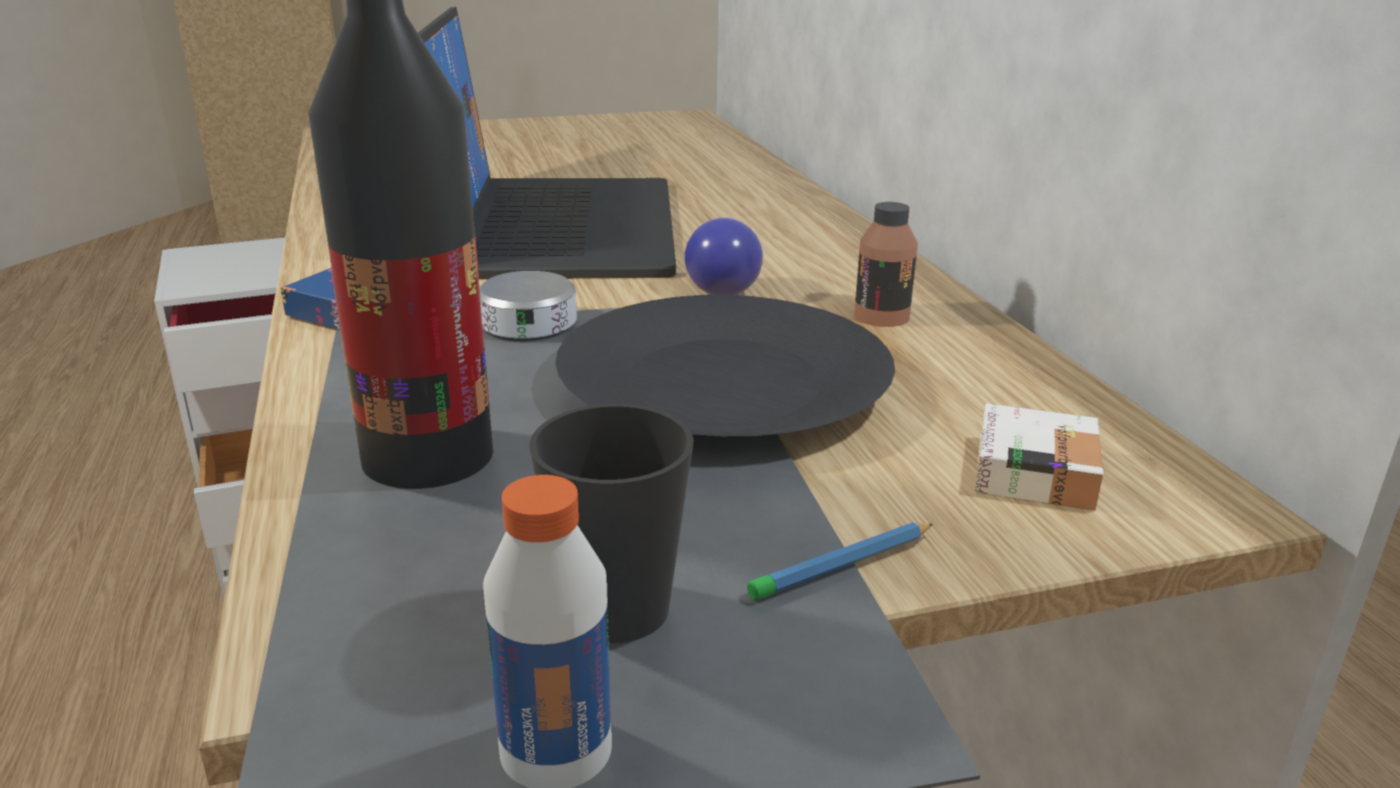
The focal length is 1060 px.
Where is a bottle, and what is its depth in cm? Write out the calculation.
Pixel: (548, 639)
Endpoints: (488, 634), (607, 629)
Size in the image = sqrt((607 - 488)^2 + (634 - 629)^2) = 119 px
True size ≈ 4.9 cm
Distance = focal length * true size / size in the image = 1060 * 4.9 / 119 = 43.6 cm
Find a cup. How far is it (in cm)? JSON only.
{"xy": [624, 508], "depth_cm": 50.4}
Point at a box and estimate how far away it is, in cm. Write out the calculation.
Pixel: (1040, 457)
Endpoints: (980, 447), (1101, 465)
Size in the image = sqrt((1101 - 980)^2 + (465 - 447)^2) = 122 px
True size ≈ 7.5 cm
Distance = focal length * true size / size in the image = 1060 * 7.5 / 122 = 65.2 cm
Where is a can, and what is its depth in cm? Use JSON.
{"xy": [528, 305], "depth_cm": 88.3}
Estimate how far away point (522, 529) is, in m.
0.416
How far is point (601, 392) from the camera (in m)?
0.783
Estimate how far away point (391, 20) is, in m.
0.587
